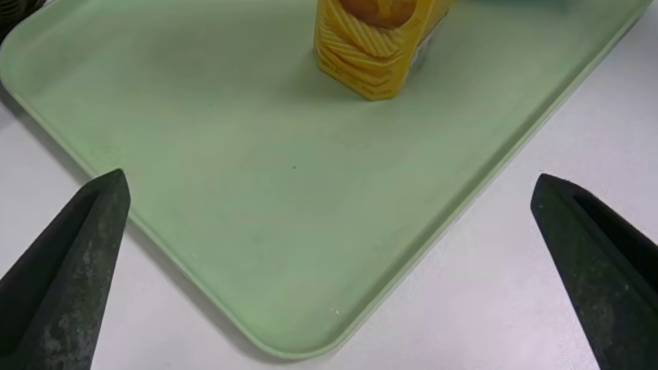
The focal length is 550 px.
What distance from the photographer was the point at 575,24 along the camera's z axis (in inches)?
15.10

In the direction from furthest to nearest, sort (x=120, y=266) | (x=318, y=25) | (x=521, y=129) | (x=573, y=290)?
(x=521, y=129), (x=318, y=25), (x=120, y=266), (x=573, y=290)

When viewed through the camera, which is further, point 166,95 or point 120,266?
point 166,95

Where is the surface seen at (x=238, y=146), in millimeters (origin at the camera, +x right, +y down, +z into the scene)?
(-54, -23, 320)

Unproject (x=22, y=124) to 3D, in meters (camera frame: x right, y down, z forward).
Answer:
(-0.184, -0.037, 0.313)

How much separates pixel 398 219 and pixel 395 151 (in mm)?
43

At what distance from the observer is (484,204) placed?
327 millimetres

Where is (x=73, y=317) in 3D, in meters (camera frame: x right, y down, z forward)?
(-0.042, 0.022, 0.086)

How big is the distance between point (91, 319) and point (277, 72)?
26.5 cm

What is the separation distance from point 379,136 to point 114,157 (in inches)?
6.21

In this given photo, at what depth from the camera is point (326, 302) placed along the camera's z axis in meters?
0.291

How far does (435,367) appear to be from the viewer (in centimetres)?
28.7

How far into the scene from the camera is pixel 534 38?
37.5cm

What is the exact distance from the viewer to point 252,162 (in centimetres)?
31.8

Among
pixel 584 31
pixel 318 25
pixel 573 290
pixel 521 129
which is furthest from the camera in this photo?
pixel 584 31

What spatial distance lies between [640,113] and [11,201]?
1.276ft

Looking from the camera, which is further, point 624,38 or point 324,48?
point 624,38

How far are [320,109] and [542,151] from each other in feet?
0.454

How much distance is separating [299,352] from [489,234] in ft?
0.423

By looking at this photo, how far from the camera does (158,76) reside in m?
0.332

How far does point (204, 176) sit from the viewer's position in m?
0.311

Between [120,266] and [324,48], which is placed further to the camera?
[324,48]

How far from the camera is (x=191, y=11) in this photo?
1.159 feet
